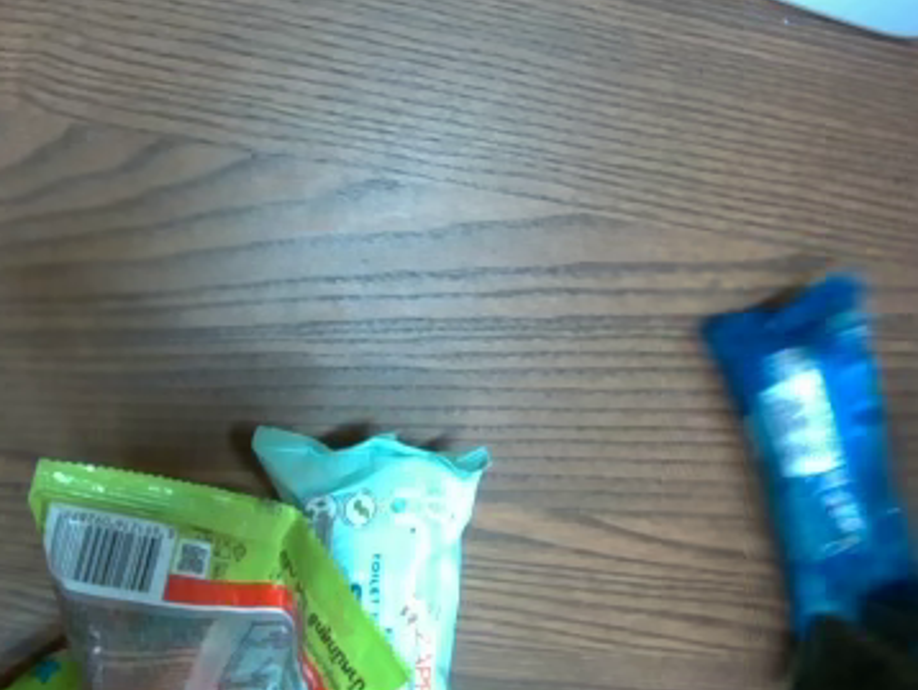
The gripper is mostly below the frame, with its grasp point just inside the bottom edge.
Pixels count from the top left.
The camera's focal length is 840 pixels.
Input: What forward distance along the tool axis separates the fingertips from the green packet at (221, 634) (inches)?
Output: The green packet at (221, 634): 5.0 inches.
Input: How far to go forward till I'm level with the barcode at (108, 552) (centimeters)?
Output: Approx. 12.4 centimeters.
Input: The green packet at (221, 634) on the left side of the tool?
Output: Yep.
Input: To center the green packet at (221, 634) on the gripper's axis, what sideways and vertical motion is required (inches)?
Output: Move the gripper 1.4 inches to the left and 4.7 inches down.
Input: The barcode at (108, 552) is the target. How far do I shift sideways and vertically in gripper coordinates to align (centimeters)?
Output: To center the barcode at (108, 552) on the tool axis, the gripper moves 6.6 centimeters to the left and 8.4 centimeters down.
